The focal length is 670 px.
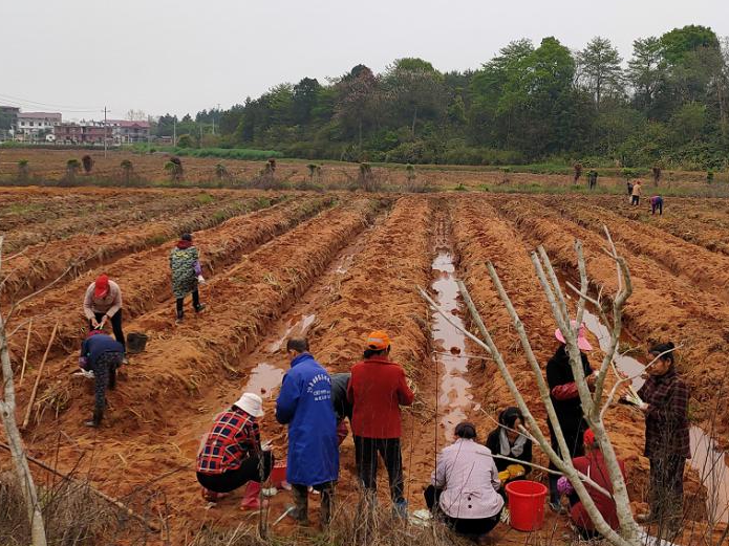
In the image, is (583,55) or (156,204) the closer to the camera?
(156,204)

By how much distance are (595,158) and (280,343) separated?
5244 cm

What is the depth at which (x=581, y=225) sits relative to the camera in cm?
2412

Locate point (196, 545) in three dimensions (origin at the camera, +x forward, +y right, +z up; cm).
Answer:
(438, -107, -174)

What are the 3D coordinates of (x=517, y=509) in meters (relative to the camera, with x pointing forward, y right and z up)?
(5.47, 1.24, -1.91)

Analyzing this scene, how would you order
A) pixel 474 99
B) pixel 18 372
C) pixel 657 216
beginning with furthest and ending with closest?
pixel 474 99 → pixel 657 216 → pixel 18 372

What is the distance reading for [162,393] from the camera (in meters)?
8.51

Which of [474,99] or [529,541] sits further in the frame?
[474,99]

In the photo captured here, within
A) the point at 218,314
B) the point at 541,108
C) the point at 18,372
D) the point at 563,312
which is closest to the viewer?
the point at 563,312

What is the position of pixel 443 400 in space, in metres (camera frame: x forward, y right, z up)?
(9.04, 1.06, -1.71)

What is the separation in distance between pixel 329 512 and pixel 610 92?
234 feet

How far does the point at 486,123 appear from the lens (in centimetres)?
6805

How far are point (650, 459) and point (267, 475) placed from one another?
321 cm

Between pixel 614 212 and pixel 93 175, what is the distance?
27.3 metres

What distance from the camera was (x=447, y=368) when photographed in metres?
10.4

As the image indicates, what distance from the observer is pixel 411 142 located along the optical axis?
6908 centimetres

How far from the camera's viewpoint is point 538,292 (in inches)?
520

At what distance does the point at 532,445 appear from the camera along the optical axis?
6459 millimetres

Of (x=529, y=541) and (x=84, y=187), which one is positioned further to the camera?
(x=84, y=187)

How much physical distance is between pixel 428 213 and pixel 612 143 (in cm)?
3872

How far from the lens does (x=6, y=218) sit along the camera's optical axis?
2150 cm

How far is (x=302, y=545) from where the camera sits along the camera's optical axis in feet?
15.4

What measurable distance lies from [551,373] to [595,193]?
33.0 m
